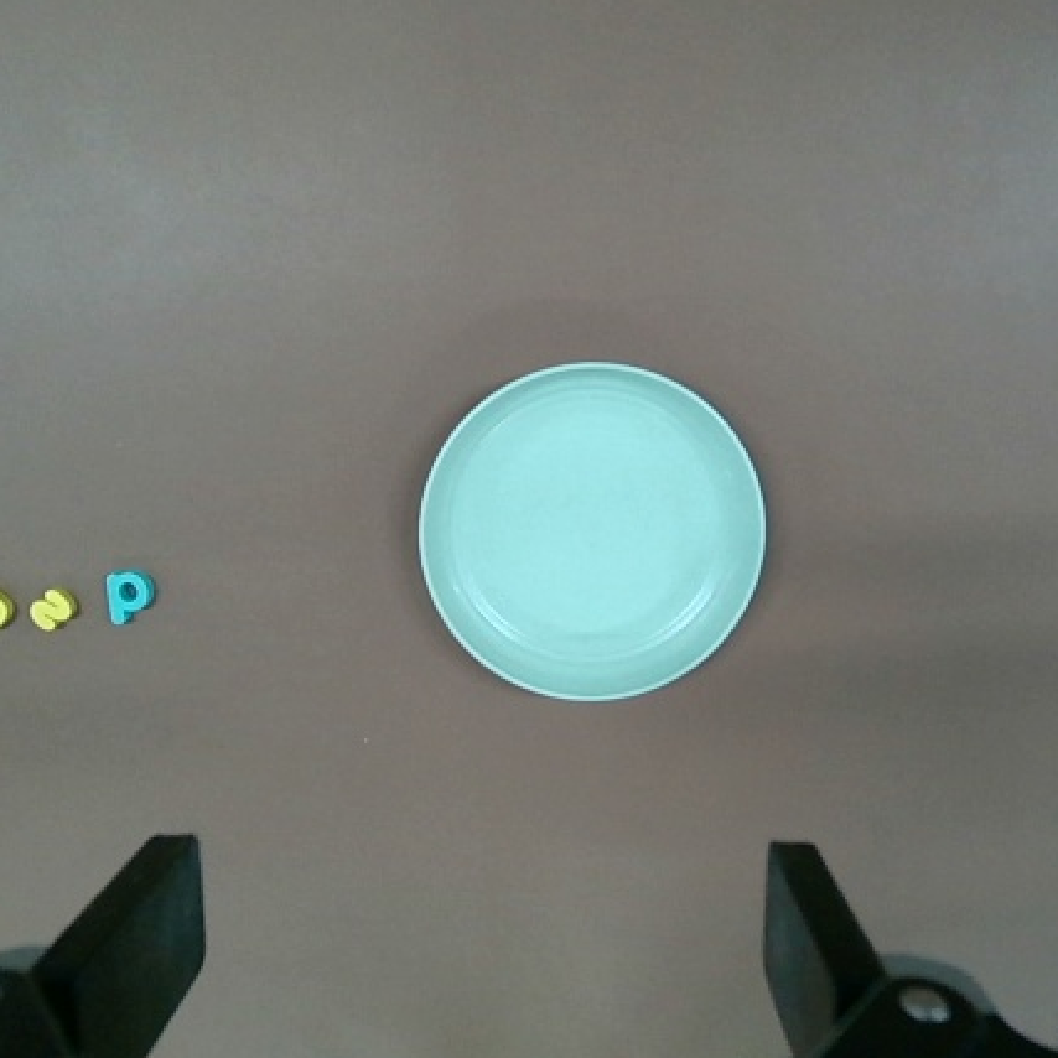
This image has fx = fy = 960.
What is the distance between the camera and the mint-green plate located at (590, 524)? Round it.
57 cm.
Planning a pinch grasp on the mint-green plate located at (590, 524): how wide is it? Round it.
20 cm.
